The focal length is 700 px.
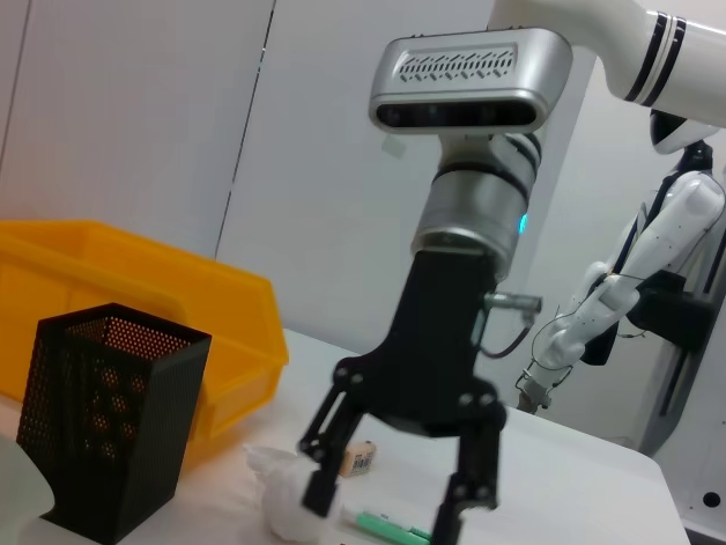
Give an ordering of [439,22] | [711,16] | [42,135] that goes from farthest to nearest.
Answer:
[711,16] → [439,22] → [42,135]

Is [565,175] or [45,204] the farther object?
[565,175]

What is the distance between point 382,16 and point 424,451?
52.4 centimetres

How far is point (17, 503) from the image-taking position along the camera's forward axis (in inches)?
12.75

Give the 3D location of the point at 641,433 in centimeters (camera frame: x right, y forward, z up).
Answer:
(81.9, 210.3, -47.5)

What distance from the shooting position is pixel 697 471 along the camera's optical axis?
1.967m

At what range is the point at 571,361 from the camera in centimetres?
199.5

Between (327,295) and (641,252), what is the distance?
4.129 ft

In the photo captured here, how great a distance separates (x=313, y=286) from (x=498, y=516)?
0.437m

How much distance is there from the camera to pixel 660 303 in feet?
6.481

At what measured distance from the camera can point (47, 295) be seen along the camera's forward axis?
0.490 metres

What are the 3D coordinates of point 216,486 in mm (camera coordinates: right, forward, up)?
(-100, 482, -146)

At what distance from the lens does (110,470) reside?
15.06 inches

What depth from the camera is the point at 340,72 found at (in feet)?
2.890

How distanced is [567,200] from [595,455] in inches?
73.41

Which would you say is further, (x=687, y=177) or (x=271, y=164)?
(x=687, y=177)

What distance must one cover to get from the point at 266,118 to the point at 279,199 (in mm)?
105

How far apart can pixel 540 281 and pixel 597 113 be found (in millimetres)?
611

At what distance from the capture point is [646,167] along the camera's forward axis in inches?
95.30

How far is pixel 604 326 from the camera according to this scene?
1.942 m

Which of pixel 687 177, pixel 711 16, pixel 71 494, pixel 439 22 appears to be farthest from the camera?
pixel 711 16

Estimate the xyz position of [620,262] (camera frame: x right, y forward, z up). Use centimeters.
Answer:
(73.7, 204.2, 3.0)

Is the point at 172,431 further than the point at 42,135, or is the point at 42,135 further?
the point at 42,135
